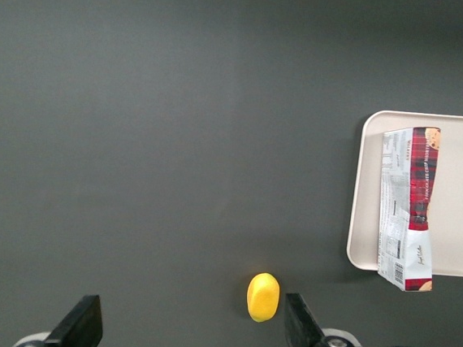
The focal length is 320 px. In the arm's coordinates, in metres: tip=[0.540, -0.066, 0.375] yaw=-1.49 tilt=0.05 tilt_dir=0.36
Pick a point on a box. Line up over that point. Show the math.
Box: at (408, 207)
Spot straight below the gripper: (208, 200)
Error right in the picture ~ 0.293 m
Error up in the picture ~ -0.005 m
Picture right, in the arm's axes = (cos(yaw), sin(yaw)) = (cos(-1.49), sin(-1.49)) = (0.081, -0.997)
Picture up, in the arm's axes = (-sin(yaw), cos(yaw)) = (0.997, 0.081)
Move = error right * picture right + error up * picture up = 0.293 * (0.081, -0.997) + (-0.005) * (0.997, 0.081) = (0.019, -0.293) m
Goal = tip + move = (0.540, -0.066) + (0.019, -0.293) = (0.559, -0.359) m
Distance to move = sqrt(0.019**2 + (-0.293)**2) = 0.294 m
Lined up before moving (within 0.02 m)? 0.294 >= 0.02, so no
